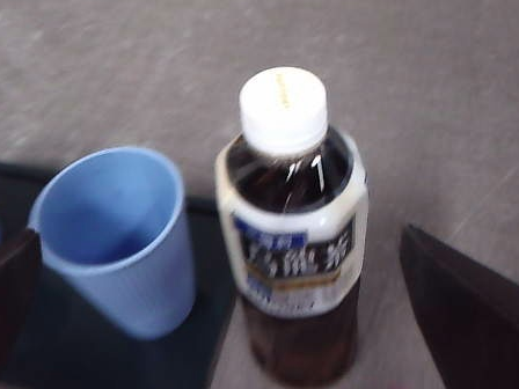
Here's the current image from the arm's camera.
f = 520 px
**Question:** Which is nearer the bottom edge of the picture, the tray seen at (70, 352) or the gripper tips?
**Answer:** the tray seen at (70, 352)

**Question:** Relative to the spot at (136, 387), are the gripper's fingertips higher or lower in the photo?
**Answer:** higher

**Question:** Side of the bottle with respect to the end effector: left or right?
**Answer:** right

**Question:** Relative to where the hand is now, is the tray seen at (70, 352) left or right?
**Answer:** left

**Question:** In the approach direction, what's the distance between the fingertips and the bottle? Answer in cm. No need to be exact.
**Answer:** 6

